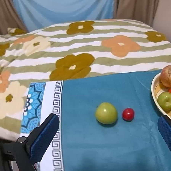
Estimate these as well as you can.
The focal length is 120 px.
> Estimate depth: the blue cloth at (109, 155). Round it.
9 inches
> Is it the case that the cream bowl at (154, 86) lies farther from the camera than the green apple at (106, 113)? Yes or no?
Yes
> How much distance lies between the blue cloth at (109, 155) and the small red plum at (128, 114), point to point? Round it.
4 inches
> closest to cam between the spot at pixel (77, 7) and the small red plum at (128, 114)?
The small red plum at (128, 114)
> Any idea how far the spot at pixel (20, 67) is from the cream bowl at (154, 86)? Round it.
34 inches
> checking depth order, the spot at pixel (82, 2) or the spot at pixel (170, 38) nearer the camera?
The spot at pixel (170, 38)
